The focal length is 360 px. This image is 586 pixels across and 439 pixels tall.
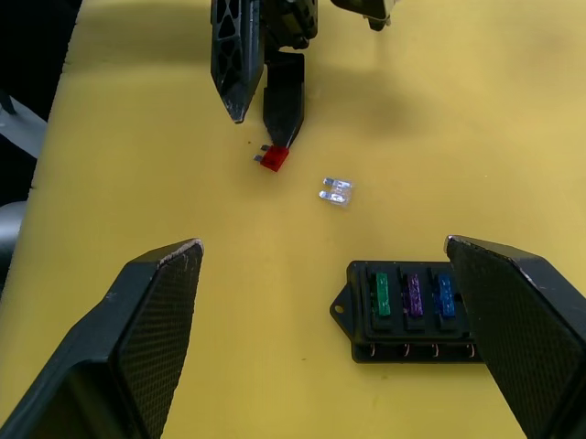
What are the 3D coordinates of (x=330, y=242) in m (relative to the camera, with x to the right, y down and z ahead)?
(0.021, 0.014, 0.202)

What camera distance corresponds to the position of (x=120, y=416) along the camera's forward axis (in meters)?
0.06

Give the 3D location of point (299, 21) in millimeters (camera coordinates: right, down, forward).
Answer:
(4, -113, 204)

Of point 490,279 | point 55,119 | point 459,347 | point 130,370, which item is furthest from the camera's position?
point 55,119

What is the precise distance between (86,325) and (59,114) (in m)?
0.23

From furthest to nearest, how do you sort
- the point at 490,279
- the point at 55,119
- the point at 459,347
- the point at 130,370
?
the point at 55,119 > the point at 459,347 > the point at 490,279 > the point at 130,370

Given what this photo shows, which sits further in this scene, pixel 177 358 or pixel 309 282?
pixel 309 282

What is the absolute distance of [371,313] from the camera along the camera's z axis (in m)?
0.16

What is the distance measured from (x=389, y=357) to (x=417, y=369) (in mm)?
21

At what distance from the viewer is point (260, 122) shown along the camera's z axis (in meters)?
0.24

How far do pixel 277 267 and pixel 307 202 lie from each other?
0.04m

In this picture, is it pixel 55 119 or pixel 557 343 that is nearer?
pixel 557 343

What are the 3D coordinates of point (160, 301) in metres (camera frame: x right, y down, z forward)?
(-0.026, 0.017, 0.071)

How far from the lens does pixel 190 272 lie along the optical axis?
0.09m

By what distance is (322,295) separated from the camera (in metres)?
0.19

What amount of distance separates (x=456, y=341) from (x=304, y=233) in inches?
3.64

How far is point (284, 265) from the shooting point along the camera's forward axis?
0.19 meters

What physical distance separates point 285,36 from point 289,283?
0.14m

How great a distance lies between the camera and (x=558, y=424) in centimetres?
6.2

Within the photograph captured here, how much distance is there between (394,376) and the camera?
0.562 feet

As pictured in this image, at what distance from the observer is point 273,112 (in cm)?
22.2

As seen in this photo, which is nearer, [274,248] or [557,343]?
[557,343]
